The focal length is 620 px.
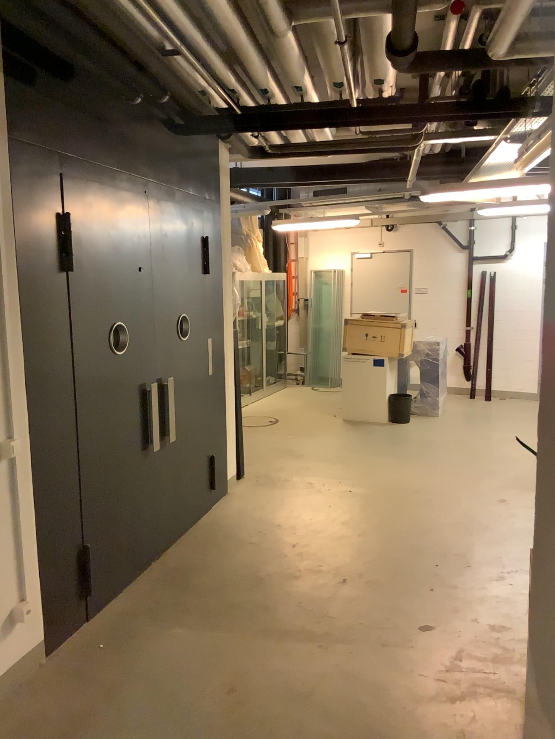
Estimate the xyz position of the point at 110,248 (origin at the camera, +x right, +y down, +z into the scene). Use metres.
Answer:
(-0.95, -0.65, 3.52)

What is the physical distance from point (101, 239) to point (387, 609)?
8.61 feet

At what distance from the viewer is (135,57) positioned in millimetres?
2434

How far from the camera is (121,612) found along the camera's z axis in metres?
3.48

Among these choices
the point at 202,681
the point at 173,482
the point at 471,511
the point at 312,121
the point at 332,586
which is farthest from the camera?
the point at 471,511

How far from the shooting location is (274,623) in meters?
3.35

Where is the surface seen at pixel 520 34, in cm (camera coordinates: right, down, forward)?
(126, -168, 317)

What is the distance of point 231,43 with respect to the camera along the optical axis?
10.1 feet

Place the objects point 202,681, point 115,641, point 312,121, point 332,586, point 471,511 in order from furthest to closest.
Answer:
1. point 471,511
2. point 332,586
3. point 312,121
4. point 115,641
5. point 202,681

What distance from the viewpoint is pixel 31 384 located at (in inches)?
115

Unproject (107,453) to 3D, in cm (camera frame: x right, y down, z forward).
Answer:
(-99, 54, 361)

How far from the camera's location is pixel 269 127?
11.5ft

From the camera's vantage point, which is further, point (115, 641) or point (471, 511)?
point (471, 511)

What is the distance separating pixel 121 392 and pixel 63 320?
73cm

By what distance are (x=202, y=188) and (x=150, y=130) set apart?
30 cm

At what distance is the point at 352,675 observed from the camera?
2904mm

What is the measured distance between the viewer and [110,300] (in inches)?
141

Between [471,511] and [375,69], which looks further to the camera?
[471,511]

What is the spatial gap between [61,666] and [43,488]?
2.85 ft

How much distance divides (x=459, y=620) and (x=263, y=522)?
1795 mm

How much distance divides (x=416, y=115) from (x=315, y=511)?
304 cm

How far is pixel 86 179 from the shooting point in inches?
92.8

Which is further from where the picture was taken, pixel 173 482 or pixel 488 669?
pixel 173 482
